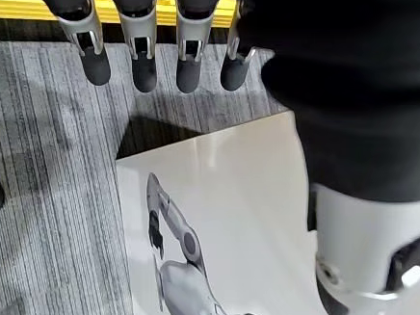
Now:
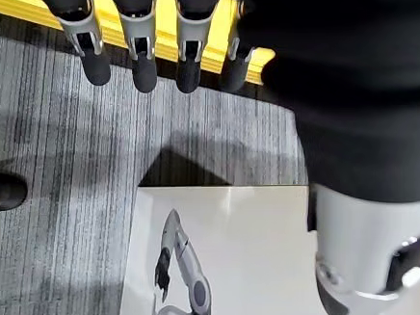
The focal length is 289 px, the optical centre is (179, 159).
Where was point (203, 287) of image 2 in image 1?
[191, 237]
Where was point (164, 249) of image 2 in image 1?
[151, 212]
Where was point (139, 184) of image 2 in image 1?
[116, 157]
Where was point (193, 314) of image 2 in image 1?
[188, 263]
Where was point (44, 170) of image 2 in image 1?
[16, 168]
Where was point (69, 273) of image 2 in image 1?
[71, 256]
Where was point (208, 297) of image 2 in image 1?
[197, 244]
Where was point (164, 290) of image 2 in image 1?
[160, 248]
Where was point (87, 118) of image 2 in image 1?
[44, 105]
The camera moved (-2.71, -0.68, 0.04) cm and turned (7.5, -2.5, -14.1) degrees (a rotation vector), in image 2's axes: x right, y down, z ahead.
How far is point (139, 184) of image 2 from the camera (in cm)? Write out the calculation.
Same point in image 1: (116, 157)
Lens distortion: small
With the camera's turn undone = (116, 157) rotated by (-7.5, 2.5, 14.1) degrees = (126, 181)
Shift in x = 126 - 139 = -13 px
Pixels from centre = 126 - 179 = -53 px
Depth = (focal length * move right - pixels from centre * move ahead) / shift = (289 * (-2.71) - (-53) * 0.04) / (-13) = (-783.19 - (-2.12)) / (-13) = -781.07 / (-13) = 60.1 cm
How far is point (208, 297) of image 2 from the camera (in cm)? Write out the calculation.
Same point in image 1: (197, 244)
Lens distortion: small
With the camera's turn undone = (197, 244) rotated by (-7.5, 2.5, 14.1) degrees = (184, 290)
Shift in x = 184 - 208 = -24 px
Pixels from centre = 184 - 179 = 5 px
Depth = (focal length * move right - pixels from centre * move ahead) / shift = (289 * (-2.71) - 5 * 0.04) / (-24) = (-783.19 - 0.2) / (-24) = -783.39 / (-24) = 32.6 cm
